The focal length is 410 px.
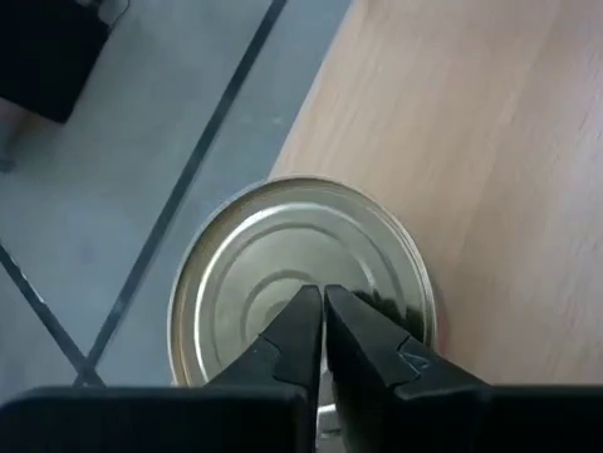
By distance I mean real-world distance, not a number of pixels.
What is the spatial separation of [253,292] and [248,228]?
0.065 feet

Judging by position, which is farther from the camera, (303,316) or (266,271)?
(266,271)

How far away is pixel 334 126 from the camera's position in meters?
0.172

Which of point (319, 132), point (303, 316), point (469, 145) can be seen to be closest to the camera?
point (303, 316)

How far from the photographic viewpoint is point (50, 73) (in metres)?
1.948

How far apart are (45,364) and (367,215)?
2107mm

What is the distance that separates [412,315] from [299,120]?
106 millimetres

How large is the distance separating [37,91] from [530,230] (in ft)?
7.714

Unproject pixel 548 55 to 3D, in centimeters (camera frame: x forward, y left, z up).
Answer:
(13.9, -8.3, 5.7)

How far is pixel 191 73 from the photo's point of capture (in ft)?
5.695

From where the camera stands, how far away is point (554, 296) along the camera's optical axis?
0.404 ft

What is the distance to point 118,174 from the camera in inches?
71.39

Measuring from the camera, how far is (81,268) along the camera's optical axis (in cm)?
178.9

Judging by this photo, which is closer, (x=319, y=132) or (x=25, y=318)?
(x=319, y=132)

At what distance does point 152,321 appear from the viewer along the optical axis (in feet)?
4.990

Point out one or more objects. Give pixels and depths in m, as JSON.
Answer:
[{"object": "gold-topped tin", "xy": [255, 272], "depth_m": 0.123}]

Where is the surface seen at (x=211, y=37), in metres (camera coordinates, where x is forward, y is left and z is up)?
(1.727, 0.386, 0.809)

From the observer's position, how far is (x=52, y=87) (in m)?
1.974
